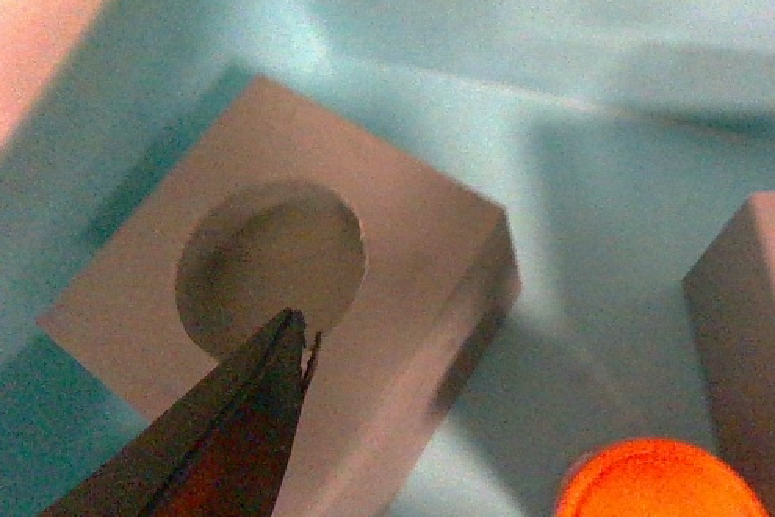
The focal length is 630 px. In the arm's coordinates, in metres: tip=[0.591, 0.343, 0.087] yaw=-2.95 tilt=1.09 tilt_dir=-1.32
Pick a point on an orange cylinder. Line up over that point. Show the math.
Orange cylinder: pixel (663, 498)
Going straight down, the gripper lands at: (540, 452)
Gap right in the picture ≈ 0.027 m
Gap up in the picture ≈ -0.022 m
Picture right, in the arm's axes = (cos(yaw), sin(yaw)) = (cos(-2.95), sin(-2.95)) = (-0.982, -0.190)
Picture up, in the arm's axes = (-sin(yaw), cos(yaw)) = (0.190, -0.982)
Move = gap right × picture right + gap up × picture up = 0.027 × (-0.982, -0.190) + (-0.022) × (0.190, -0.982) = (-0.031, 0.016) m
Target = tip + move = (0.591, 0.343) + (-0.031, 0.016) = (0.560, 0.359) m
Length of the move = √((-0.031)² + 0.016²) = 0.035 m
Lined up to begin with (within 0.02 m)? 0.035 ≥ 0.02, so no
